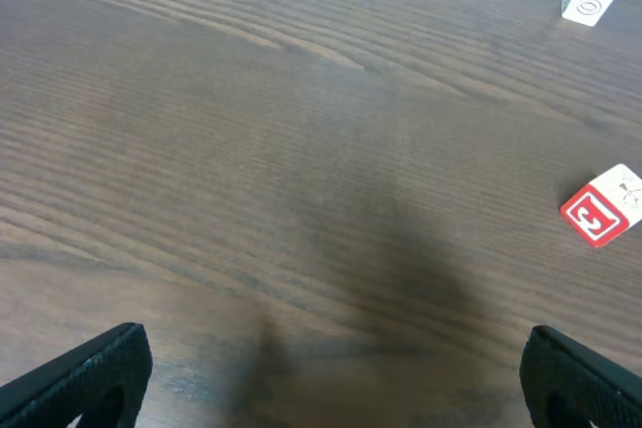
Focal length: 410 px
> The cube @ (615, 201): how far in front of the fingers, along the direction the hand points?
~12.0 centimeters
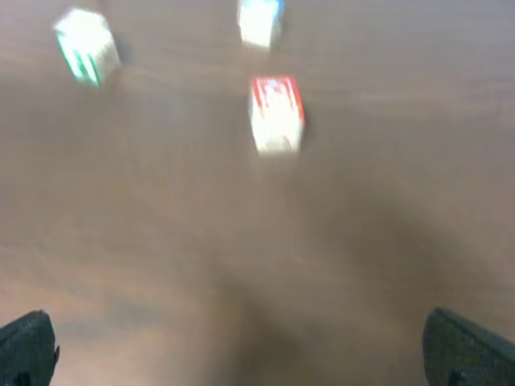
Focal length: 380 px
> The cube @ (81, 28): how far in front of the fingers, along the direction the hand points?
~25.2 centimeters
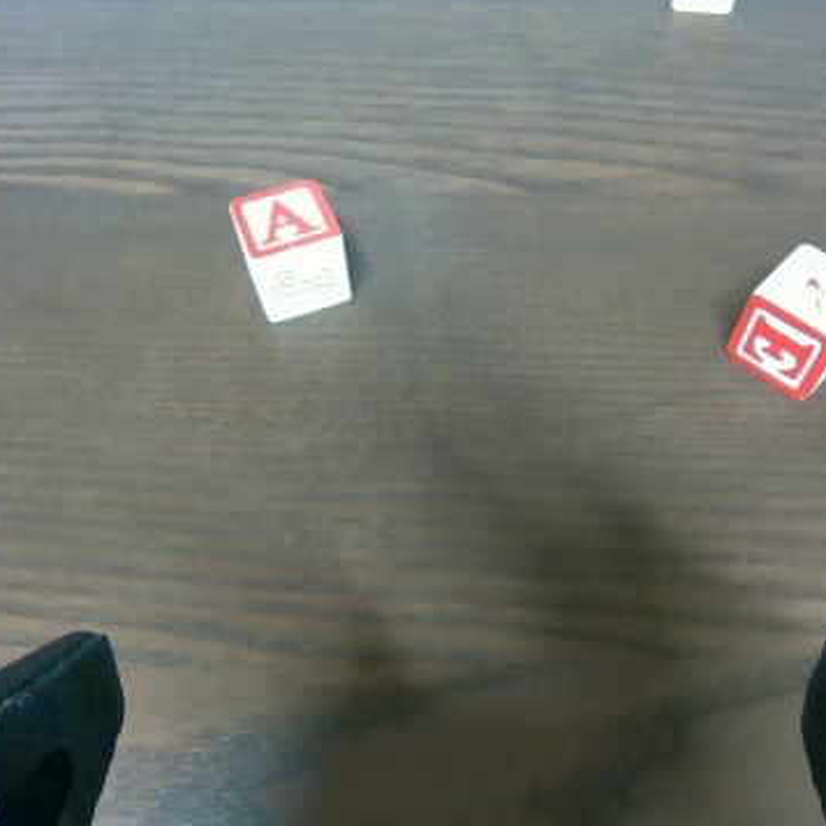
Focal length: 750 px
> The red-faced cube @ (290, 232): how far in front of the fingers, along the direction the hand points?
~16.5 centimeters
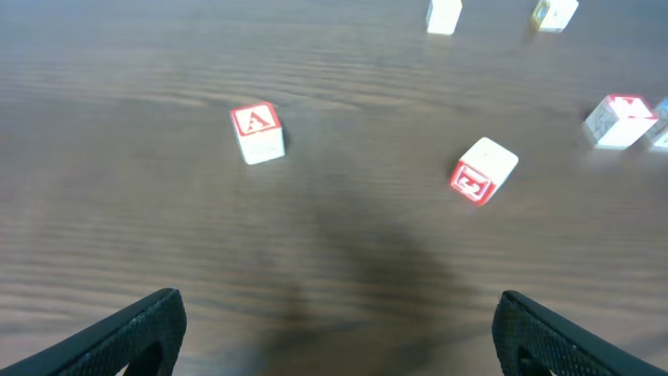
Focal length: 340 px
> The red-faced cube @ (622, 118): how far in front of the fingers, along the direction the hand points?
~19.3 centimeters
